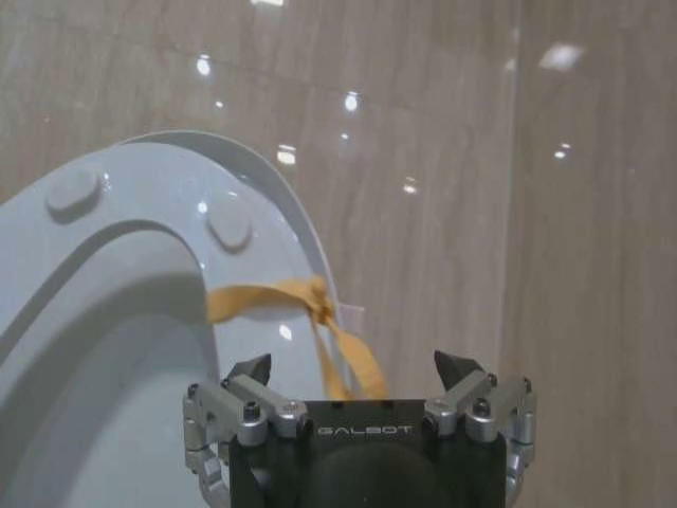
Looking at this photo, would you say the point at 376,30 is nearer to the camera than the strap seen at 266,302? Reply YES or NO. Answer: NO
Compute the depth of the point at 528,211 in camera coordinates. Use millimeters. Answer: 628 mm
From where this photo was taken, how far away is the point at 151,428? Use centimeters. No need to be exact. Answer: 31 cm
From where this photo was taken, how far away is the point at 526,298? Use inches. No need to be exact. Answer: 24 in
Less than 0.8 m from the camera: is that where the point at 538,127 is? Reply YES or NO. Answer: YES
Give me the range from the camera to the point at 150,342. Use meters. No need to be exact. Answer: 0.33 m
